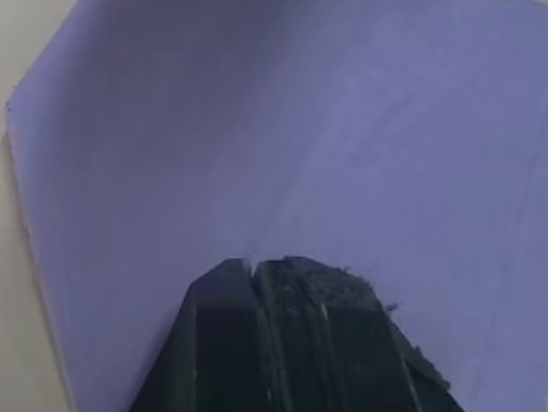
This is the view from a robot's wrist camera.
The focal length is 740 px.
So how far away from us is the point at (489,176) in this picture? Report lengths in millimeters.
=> 118 mm
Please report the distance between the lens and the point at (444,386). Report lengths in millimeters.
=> 74 mm
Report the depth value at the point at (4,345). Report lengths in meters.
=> 0.086 m
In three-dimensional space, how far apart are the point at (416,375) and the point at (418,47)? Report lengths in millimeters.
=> 69 mm
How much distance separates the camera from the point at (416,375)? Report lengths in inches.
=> 2.8 in
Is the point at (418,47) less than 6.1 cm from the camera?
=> No
